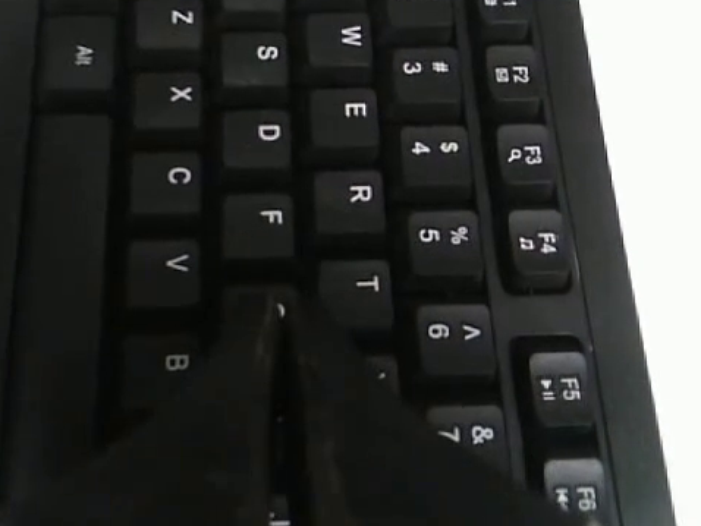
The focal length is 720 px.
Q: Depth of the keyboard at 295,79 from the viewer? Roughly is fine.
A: 16 cm
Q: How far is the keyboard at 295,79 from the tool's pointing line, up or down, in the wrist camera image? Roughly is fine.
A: Up by 4 cm
